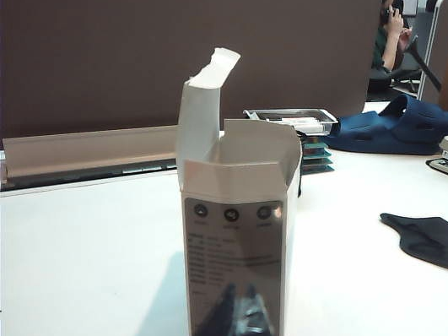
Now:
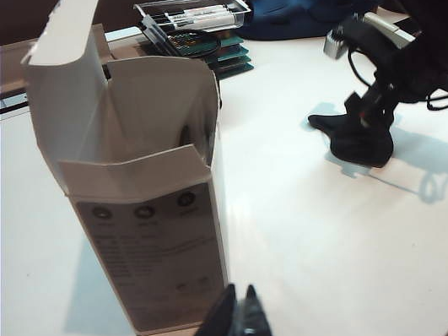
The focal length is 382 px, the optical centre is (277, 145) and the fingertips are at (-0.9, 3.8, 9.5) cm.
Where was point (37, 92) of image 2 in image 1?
[186, 108]
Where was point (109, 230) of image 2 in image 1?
[201, 228]
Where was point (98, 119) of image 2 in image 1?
[209, 156]
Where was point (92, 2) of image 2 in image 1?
[229, 67]
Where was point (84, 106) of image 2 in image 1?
[204, 141]
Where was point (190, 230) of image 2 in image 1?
[261, 245]
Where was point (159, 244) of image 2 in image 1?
[235, 251]
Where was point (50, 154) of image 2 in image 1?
[181, 153]
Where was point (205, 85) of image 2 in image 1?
[292, 150]
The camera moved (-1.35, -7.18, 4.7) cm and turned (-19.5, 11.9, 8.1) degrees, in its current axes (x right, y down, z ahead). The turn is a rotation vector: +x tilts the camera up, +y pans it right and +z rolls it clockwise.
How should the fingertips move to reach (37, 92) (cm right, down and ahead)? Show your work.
Match in image 1: (186, 108)
Lens distortion: small
With the camera's turn undone = (186, 108) rotated by (19.5, -11.9, -8.1) degrees = (67, -20)
Disparity in y = -20 − 92 = -112 px
Pixels from centre = -20 − 145 = -165 px
Depth = (focal length × move down − pixels from centre × move ahead) / disparity = (382 × (-7.18) − (-165) × 4.7) / (-112) = (-2742.76 − (-775.5)) / (-112) = -1967.26 / (-112) = 17.6 cm
Right of the camera = (x − centre x) × depth / focal length = (37 − 277) × 17.6 / 382 = -11.1 cm
Down from the camera = (y − centre y) × depth / focal length = (92 − 145) × 17.6 / 382 = -2.4 cm
From the fingertips = (right, down, depth) − fingertips = (-11.1, -2.4, 17.6) − (-0.9, 3.8, 9.5) = (-10.2, -6.2, 8.1) cm
Between the fingers? no
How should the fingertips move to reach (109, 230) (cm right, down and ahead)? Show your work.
Match in image 1: (201, 228)
Lens distortion: small
With the camera's turn undone = (201, 228) rotated by (19.5, -11.9, -8.1) degrees = (120, 114)
Disparity in y = 114 − 230 = -116 px
Pixels from centre = 114 − 145 = -31 px
Depth = (focal length × move down − pixels from centre × move ahead) / disparity = (382 × (-7.18) − (-31) × 4.7) / (-116) = (-2742.76 − (-145.7)) / (-116) = -2597.06 / (-116) = 22.4 cm
Right of the camera = (x − centre x) × depth / focal length = (109 − 277) × 22.4 / 382 = -9.9 cm
Down from the camera = (y − centre y) × depth / focal length = (230 − 145) × 22.4 / 382 = 5.0 cm
From the fingertips = (right, down, depth) − fingertips = (-9.9, 5.0, 22.4) − (-0.9, 3.8, 9.5) = (-9.0, 1.2, 12.9) cm
Between the fingers? no
